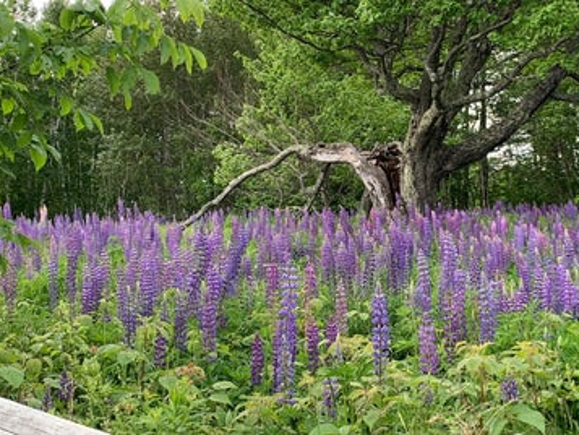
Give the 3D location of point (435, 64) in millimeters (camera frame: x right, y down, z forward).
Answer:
(2125, -2239, 12889)

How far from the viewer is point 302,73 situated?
1660cm

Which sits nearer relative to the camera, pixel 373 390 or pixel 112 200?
pixel 373 390

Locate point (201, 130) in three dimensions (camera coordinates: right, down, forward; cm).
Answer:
(-300, -301, 3149)

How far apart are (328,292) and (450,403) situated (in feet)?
9.06

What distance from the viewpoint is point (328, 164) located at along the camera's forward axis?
1399 cm

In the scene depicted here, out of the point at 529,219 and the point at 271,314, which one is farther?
the point at 529,219

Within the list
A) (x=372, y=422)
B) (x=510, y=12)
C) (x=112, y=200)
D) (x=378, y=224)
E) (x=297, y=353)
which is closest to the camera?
(x=372, y=422)

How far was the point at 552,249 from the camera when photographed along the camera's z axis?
22.2 feet

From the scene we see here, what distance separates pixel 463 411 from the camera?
3.35m

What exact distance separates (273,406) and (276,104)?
1695 cm

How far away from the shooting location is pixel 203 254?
6836 millimetres

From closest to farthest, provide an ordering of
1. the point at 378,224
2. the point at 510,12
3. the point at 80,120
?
the point at 80,120 → the point at 378,224 → the point at 510,12

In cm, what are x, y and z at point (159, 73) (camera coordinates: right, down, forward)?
(-457, -511, 3253)

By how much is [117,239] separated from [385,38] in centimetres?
551

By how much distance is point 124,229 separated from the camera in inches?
379

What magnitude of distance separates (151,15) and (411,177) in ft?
32.1

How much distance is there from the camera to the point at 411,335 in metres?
5.41

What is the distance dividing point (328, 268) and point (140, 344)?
271 centimetres

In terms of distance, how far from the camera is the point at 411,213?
36.1ft

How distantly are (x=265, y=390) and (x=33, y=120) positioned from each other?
176 cm

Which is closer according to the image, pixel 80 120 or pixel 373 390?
pixel 373 390

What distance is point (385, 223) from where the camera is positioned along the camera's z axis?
10.5 metres
